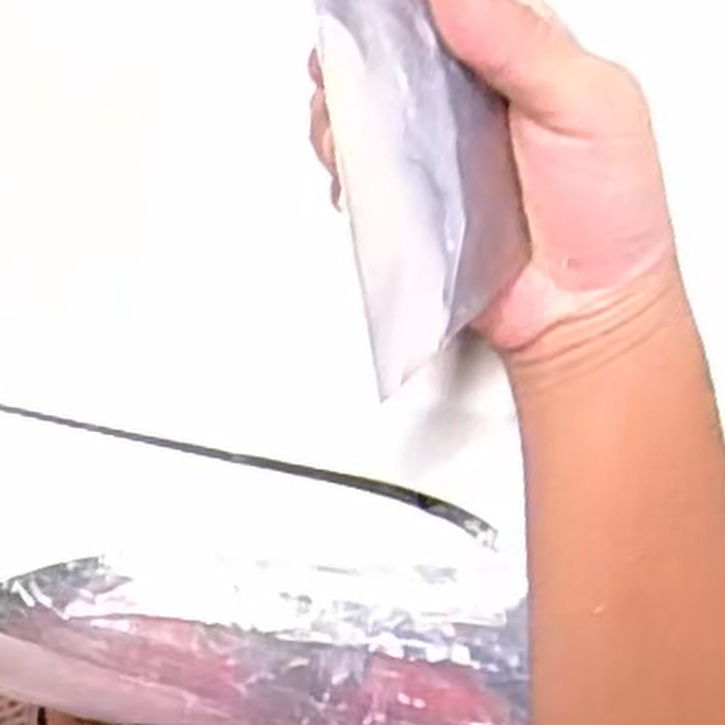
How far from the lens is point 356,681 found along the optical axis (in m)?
0.473

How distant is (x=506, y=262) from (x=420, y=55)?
0.071 meters

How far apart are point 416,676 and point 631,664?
5.99 inches

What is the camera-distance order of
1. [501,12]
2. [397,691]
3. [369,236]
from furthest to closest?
[397,691]
[501,12]
[369,236]

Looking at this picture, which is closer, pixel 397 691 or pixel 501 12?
pixel 501 12

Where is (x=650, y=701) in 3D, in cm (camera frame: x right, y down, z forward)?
(7.9, 9.4, 32.9)

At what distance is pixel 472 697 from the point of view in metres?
0.474

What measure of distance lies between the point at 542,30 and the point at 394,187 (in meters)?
0.063

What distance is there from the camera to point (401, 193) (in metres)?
0.304

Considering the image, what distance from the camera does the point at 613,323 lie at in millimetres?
368

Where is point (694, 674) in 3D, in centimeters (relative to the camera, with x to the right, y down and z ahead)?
(9.2, 8.7, 33.3)

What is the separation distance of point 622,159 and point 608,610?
12.5 centimetres

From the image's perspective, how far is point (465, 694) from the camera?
0.474m

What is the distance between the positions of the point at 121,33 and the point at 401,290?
137mm

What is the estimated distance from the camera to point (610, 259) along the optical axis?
35.7 centimetres

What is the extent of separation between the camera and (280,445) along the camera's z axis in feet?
1.422

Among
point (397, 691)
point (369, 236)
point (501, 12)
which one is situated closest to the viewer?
point (369, 236)

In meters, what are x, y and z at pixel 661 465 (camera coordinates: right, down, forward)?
(0.088, 0.031, 0.361)

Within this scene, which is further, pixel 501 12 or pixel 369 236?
pixel 501 12

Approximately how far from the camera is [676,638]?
1.111 ft

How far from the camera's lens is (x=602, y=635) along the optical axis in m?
0.338

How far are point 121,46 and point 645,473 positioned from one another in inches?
8.01
